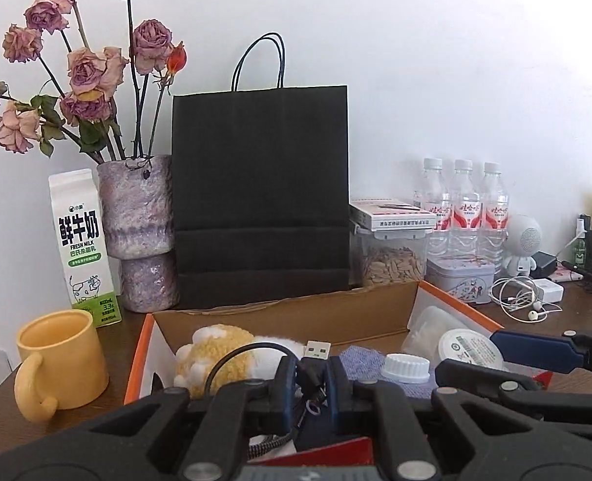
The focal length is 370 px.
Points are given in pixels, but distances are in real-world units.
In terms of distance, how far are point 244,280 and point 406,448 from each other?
479 millimetres

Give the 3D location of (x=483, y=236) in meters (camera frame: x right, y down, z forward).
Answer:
(0.338, -0.013, 0.597)

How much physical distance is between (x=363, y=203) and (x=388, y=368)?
1.108 ft

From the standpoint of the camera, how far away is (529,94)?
589 mm

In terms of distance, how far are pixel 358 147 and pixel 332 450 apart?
51.4cm

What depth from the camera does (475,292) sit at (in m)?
0.523

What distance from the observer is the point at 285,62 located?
567mm

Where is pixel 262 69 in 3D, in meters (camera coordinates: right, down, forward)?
(-0.058, -0.286, 0.560)

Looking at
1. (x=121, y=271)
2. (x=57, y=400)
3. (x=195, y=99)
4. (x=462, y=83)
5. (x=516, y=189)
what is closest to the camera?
(x=57, y=400)

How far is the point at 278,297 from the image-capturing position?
537mm

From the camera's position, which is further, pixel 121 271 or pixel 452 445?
pixel 121 271

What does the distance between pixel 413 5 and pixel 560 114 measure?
38.6cm

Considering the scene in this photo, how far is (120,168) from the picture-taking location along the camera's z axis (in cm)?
47.3

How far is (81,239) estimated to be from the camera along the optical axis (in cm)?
45.3

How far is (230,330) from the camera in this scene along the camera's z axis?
11.19 inches

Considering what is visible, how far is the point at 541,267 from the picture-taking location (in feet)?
1.976

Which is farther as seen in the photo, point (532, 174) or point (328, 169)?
point (532, 174)
